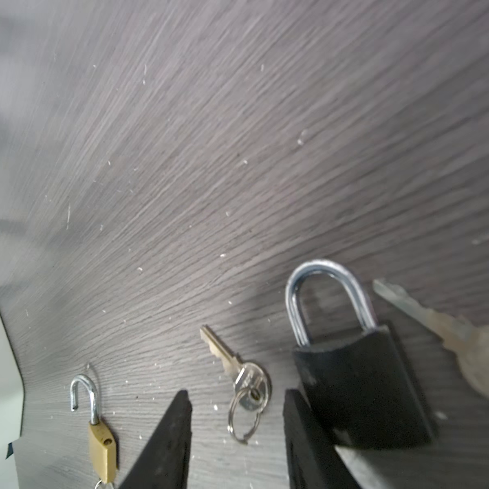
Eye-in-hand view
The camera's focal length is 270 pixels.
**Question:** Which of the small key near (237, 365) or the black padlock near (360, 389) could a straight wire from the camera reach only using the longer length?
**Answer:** The small key

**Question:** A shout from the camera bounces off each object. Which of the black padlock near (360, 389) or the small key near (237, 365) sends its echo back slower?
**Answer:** The small key

